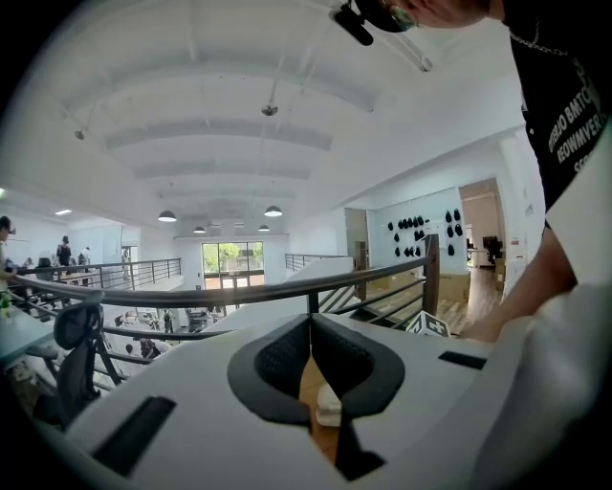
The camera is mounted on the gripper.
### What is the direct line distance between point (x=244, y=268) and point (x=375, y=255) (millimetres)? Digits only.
5558

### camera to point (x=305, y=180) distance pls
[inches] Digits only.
176.6

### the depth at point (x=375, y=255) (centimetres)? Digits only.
432.2

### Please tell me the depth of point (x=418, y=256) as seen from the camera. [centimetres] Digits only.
315.1

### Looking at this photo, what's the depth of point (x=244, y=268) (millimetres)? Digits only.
6395

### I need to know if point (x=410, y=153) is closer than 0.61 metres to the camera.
No.

